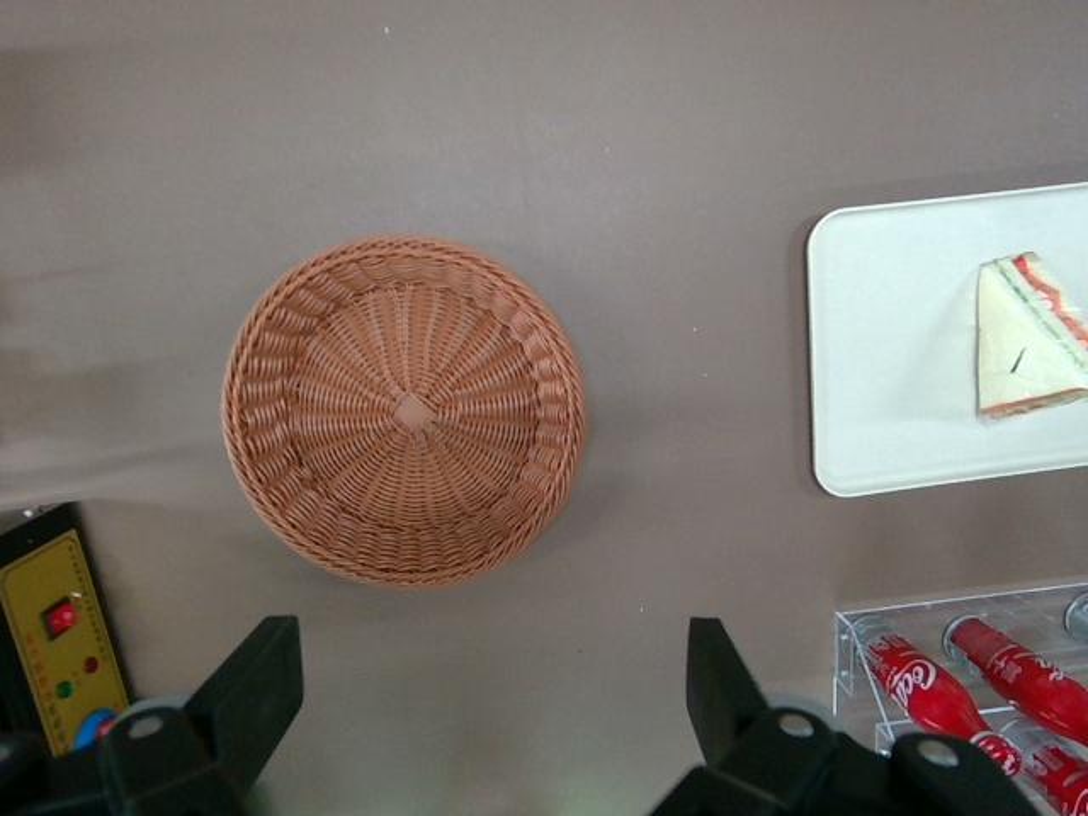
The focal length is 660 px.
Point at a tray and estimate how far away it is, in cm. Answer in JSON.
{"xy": [884, 340], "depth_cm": 60.5}
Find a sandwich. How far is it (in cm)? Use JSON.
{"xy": [1024, 337], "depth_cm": 55.8}
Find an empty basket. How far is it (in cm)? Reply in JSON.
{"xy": [405, 410], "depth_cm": 58.1}
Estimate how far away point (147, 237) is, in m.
0.549
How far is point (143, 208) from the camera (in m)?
0.545
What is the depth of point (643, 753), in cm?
67.5
